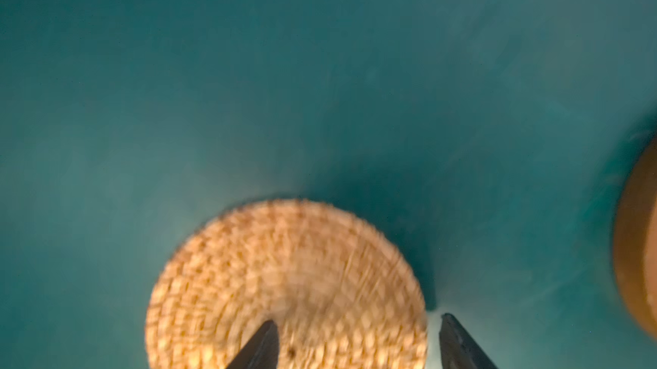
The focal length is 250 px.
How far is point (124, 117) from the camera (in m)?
0.087
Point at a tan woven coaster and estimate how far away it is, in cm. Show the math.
Location: (291, 263)
Endpoints: (152, 292), (421, 292)
Apparent size = 421 − 152 = 269 px
Physical size ≈ 10.0 cm
Depth = focal length × physical size / apparent size = 250 × 10.0 / 269 = 9.3 cm
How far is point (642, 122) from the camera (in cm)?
9.3
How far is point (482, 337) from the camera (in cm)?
10.4
